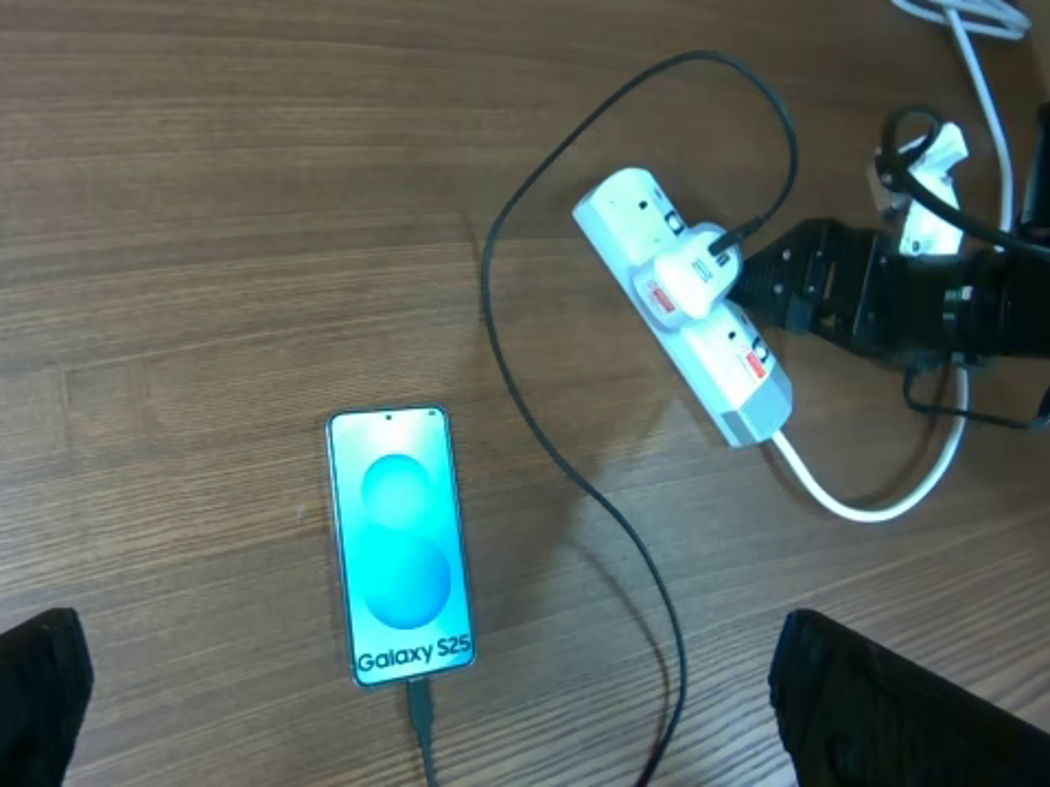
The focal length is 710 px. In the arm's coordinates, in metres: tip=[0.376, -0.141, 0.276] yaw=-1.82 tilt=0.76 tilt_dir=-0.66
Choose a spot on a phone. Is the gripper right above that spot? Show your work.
Phone: pixel (390, 444)
Going straight down, the gripper lands at: (231, 577)
Error right in the picture ~ 0.080 m
Error up in the picture ~ 0.072 m
Picture right, in the arm's axes = (cos(yaw), sin(yaw)) = (cos(-1.82), sin(-1.82)) = (-0.247, -0.969)
Picture up, in the arm's axes = (-sin(yaw), cos(yaw)) = (0.969, -0.247)
Move = error right * picture right + error up * picture up = 0.080 * (-0.247, -0.969) + 0.072 * (0.969, -0.247) = (0.050, -0.095) m
Target = tip + move = (0.376, -0.141) + (0.050, -0.095) = (0.426, -0.236) m
Distance to move = sqrt(0.050**2 + (-0.095)**2) = 0.107 m
Lined up (within 0.02 m)? 0.107 >= 0.02, so no
